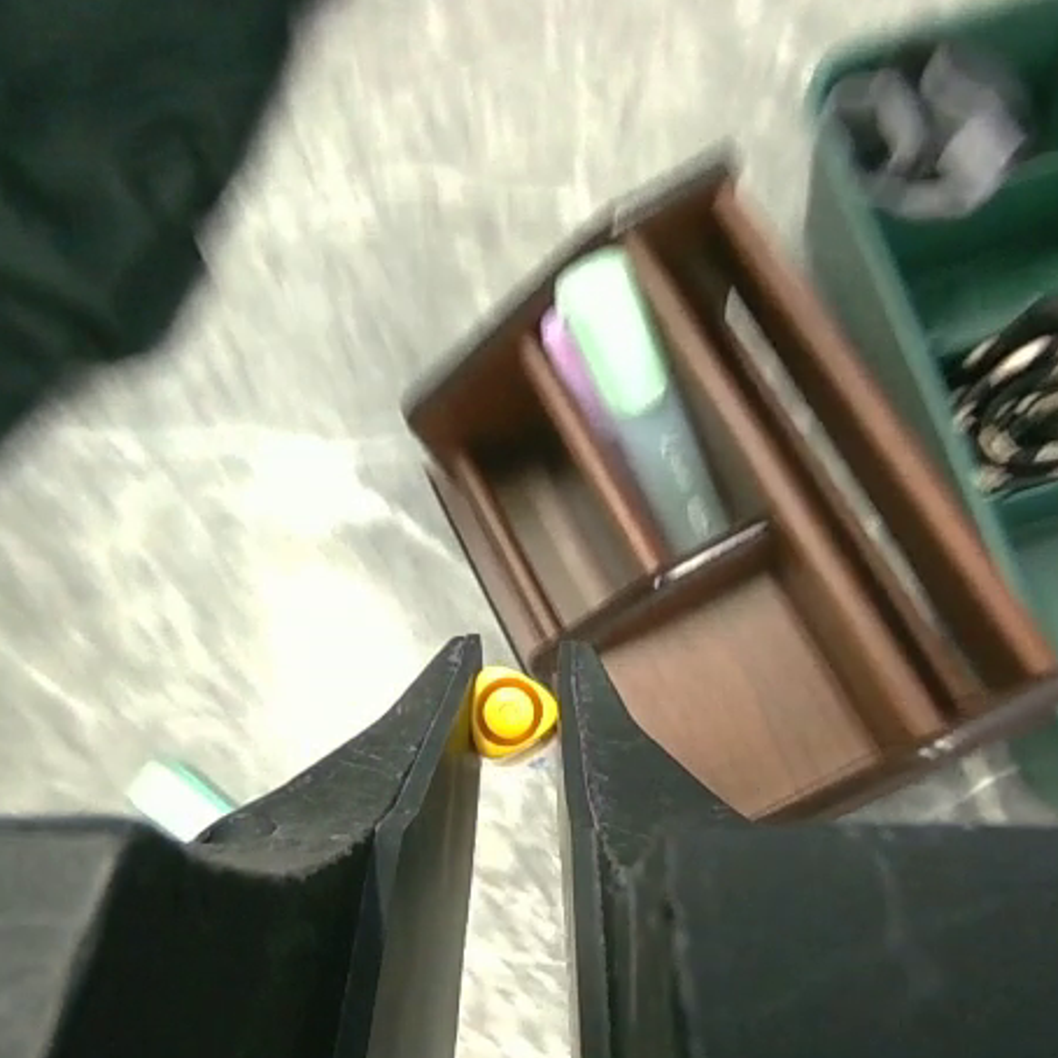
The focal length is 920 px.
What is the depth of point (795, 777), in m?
0.28
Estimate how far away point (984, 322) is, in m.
0.39
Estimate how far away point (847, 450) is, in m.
0.28
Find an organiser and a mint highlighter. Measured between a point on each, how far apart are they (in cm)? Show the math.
Organiser: pixel (837, 646), depth ≈ 26.8 cm
Mint highlighter: pixel (597, 297), depth ≈ 27.0 cm
Offset in the image plane ≈ 12.4 cm
Depth offset = 27.0 - 26.8 = 0.2 cm
Total distance = √(offset in the image plane² + depth offset²) = √(12.4² + 0.2²) = 12.4 cm
